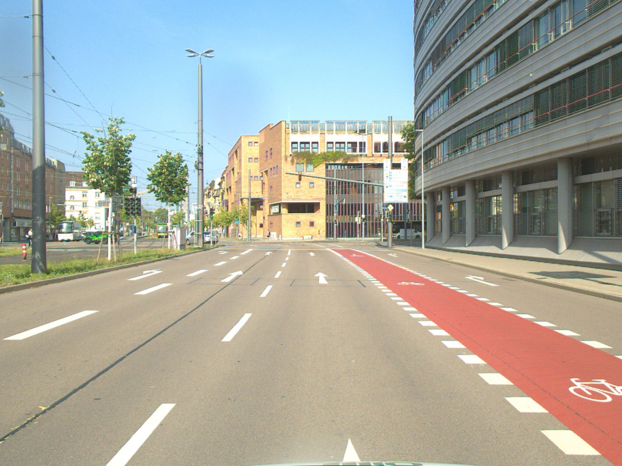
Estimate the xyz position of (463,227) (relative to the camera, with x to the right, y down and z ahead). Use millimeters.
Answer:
(10350, -373, 42009)

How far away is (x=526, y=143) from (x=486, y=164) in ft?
15.9

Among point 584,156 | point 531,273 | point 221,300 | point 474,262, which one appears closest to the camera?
point 221,300

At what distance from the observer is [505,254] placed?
32097mm

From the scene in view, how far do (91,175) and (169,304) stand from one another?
1440 cm

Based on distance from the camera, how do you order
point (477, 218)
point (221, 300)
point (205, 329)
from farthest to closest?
point (477, 218)
point (221, 300)
point (205, 329)

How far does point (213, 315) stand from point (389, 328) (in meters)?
3.31

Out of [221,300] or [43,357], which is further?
[221,300]

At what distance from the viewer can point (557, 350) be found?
26.3 feet

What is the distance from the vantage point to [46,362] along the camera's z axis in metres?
7.13

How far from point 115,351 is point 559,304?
954 cm

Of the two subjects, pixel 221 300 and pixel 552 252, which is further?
pixel 552 252

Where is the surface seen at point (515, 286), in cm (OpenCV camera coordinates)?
(604, 149, 1832)

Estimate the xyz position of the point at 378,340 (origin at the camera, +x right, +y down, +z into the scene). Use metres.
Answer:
(0.95, 1.43, 8.77)

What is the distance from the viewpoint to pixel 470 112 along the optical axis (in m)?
36.3

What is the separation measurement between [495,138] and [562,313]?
72.9 feet

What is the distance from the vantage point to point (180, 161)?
3750cm

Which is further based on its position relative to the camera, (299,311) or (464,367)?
(299,311)

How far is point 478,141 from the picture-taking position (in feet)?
116

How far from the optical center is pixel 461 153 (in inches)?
1517

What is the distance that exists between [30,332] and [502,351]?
6631mm

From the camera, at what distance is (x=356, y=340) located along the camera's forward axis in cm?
875

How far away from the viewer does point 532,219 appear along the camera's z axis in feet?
102
